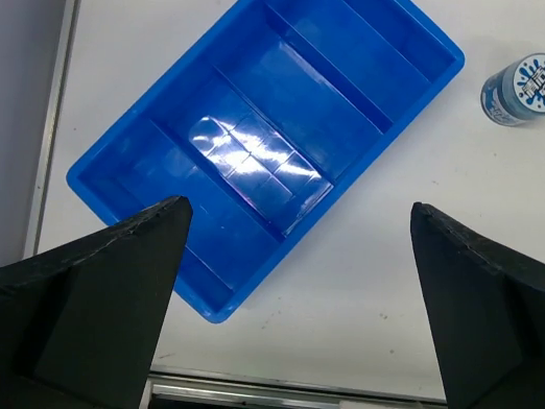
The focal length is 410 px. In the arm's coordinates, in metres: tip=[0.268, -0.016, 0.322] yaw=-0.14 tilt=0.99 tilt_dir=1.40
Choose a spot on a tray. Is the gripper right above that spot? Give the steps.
Tray: at (262, 117)
Going straight down, the gripper lands at: (295, 205)
Error right in the image ~ -0.038 m
Error up in the image ~ 0.098 m
Image right, in the arm's axes = (cos(yaw), sin(yaw)) = (cos(-0.14), sin(-0.14)) = (0.990, -0.140)
Image up, in the arm's axes = (-sin(yaw), cos(yaw)) = (0.140, 0.990)
Move = error right * image right + error up * image up = -0.038 * (0.990, -0.140) + 0.098 * (0.140, 0.990) = (-0.024, 0.102) m
New position = tip + move = (0.268, -0.016) + (-0.024, 0.102) = (0.244, 0.086) m
Distance to move = sqrt((-0.024)**2 + 0.102**2) = 0.105 m
Lined up (within 0.02 m)? 0.105 >= 0.02, so no
